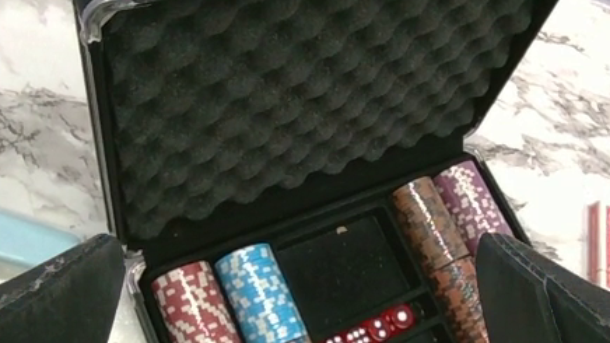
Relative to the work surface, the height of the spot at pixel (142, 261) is 0.04 m.
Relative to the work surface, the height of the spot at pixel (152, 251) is 0.04 m.
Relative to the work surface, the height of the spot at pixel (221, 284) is 0.03 m.
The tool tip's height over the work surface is 0.29 m.
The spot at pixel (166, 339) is 0.03 m above the work surface.
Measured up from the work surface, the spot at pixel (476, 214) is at 0.04 m.
